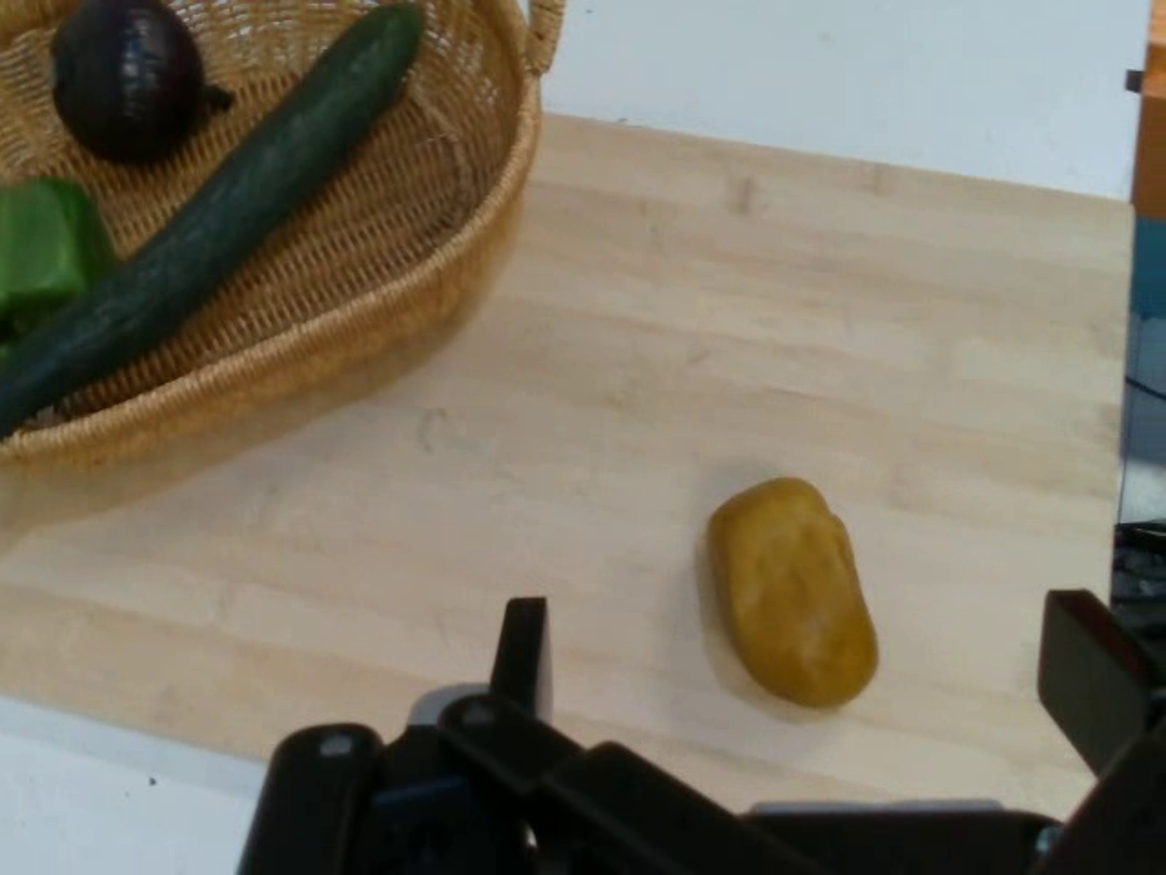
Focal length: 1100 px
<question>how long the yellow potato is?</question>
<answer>~8.9 cm</answer>
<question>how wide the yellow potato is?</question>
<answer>~5.4 cm</answer>
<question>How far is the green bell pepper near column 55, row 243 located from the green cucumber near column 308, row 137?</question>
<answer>~12.4 cm</answer>
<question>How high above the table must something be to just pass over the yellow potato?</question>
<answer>~5.1 cm</answer>
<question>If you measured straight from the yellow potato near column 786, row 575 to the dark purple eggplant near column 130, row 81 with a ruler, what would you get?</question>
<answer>~38.2 cm</answer>
